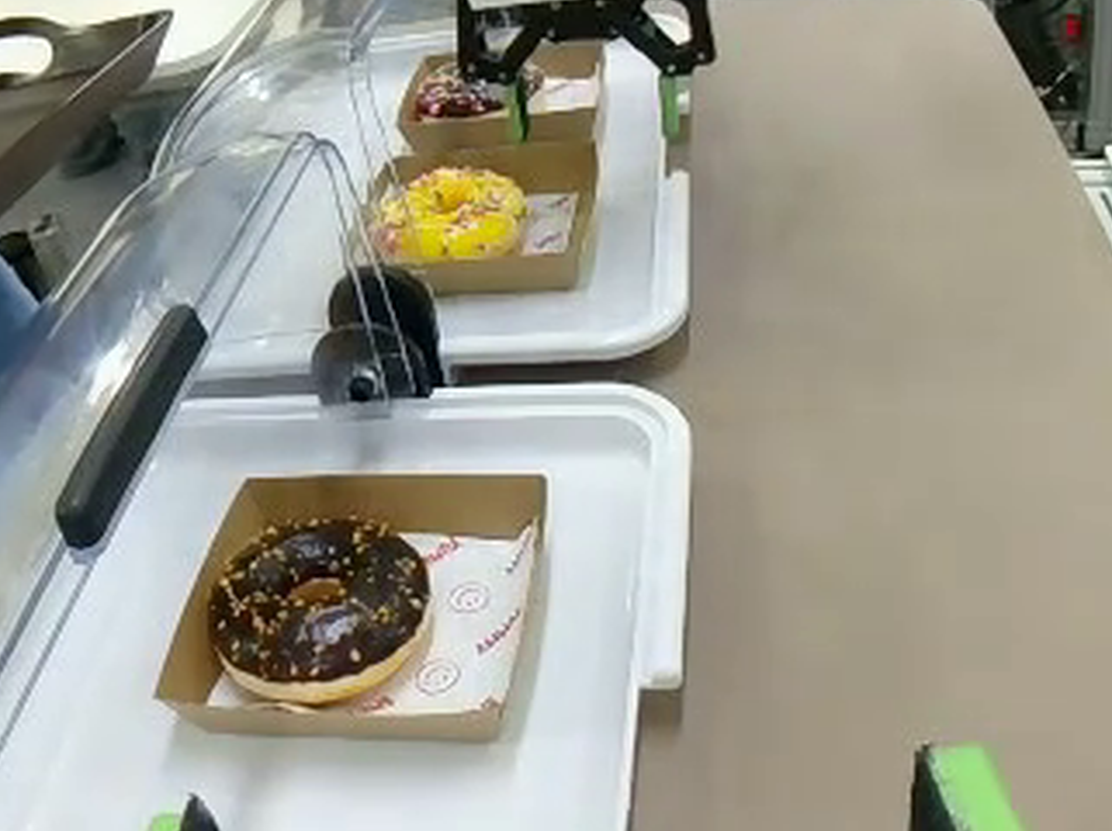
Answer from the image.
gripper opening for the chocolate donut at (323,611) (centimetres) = 9
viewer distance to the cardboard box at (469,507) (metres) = 0.55
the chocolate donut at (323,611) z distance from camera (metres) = 0.51
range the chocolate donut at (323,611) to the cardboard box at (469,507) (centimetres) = 9
